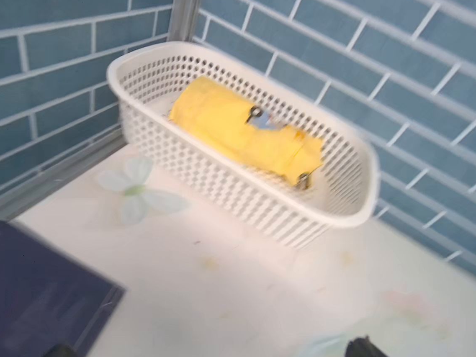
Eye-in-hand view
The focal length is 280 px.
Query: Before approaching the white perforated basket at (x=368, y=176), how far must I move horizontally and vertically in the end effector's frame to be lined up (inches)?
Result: right by 8 in / down by 3 in
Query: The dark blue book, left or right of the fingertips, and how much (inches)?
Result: left by 7 in
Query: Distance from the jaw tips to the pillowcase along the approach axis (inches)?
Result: roughly 14 in
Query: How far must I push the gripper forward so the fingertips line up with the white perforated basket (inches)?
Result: roughly 10 in
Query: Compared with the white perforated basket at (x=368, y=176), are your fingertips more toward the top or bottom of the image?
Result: bottom
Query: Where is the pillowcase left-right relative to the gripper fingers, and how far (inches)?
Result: right by 2 in
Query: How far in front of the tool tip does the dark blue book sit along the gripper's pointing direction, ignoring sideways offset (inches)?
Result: roughly 4 in
